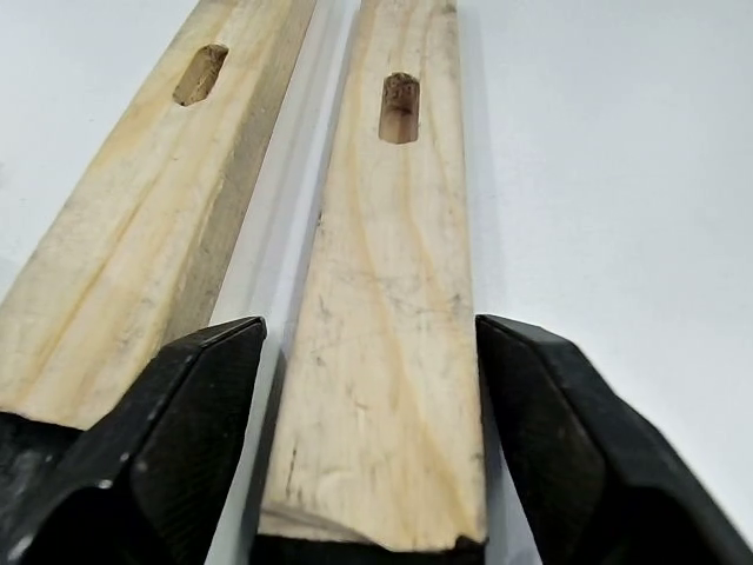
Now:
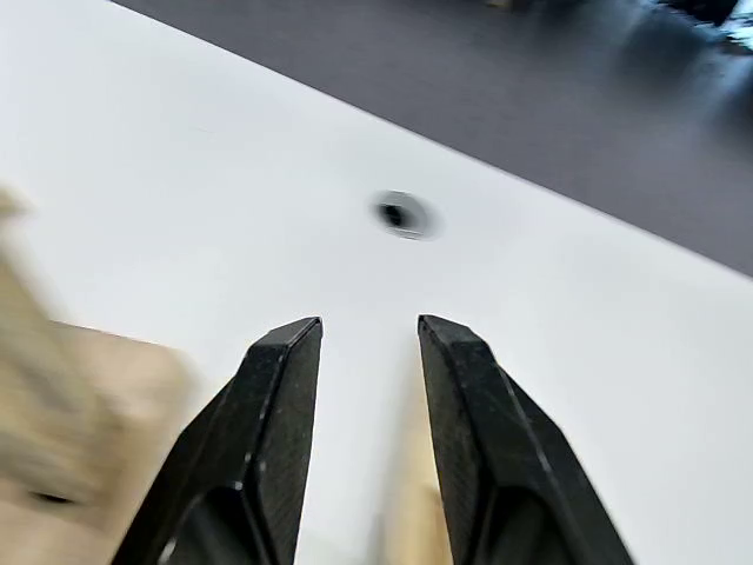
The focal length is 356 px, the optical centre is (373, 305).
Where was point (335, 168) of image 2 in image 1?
out of view
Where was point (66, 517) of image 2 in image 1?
out of view
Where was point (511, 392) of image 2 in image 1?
on the gripper
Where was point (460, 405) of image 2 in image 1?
on the gripper
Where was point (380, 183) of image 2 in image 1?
out of view
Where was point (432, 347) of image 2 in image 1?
on the gripper
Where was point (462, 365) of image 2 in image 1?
on the gripper
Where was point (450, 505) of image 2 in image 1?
on the gripper
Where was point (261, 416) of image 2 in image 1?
on the gripper
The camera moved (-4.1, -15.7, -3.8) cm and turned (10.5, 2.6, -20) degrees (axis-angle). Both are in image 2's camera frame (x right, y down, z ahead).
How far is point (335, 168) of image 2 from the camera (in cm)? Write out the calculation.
Match in image 1: out of view, so can't triangulate
Depth ≈ 31.8 cm
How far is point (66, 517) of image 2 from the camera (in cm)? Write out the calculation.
Match in image 1: out of view, so can't triangulate
Depth ≈ 13.0 cm
